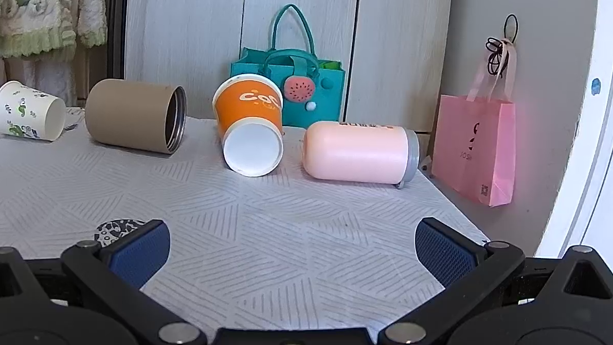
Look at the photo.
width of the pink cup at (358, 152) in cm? 5.8 centimeters.
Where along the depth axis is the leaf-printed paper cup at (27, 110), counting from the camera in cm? 36.5 centimeters.
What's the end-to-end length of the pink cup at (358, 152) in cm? 11.9 centimeters.
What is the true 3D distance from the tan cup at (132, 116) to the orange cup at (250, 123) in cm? 12.8 centimeters.
